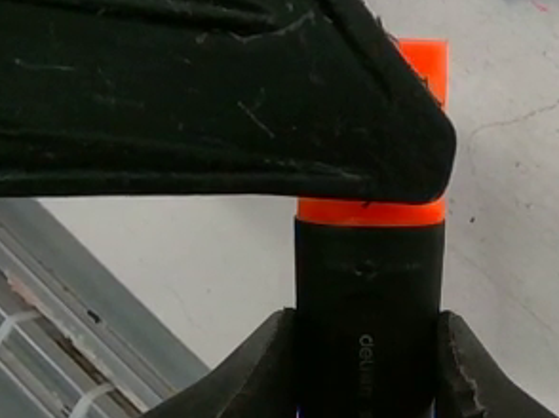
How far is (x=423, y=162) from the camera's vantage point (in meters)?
0.108

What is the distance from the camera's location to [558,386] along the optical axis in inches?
8.60

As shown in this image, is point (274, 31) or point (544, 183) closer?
point (274, 31)

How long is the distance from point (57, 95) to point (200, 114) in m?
0.018

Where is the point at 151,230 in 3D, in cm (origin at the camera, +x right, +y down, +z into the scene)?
(-4.7, 0.8, 28.8)

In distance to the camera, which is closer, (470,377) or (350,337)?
(470,377)

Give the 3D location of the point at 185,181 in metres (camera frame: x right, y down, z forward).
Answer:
(-0.012, -0.004, 0.103)

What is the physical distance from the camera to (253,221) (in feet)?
0.877

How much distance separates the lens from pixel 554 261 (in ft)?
0.716

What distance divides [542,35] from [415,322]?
12.7 centimetres

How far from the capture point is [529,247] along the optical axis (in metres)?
0.222

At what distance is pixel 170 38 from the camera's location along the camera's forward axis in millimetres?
100

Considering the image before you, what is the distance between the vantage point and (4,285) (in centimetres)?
33.4

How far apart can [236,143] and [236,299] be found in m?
0.172

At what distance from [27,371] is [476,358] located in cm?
25.4

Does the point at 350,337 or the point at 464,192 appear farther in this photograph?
the point at 464,192

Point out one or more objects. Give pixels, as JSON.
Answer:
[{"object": "cap", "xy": [428, 69]}]

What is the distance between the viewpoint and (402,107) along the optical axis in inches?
4.12
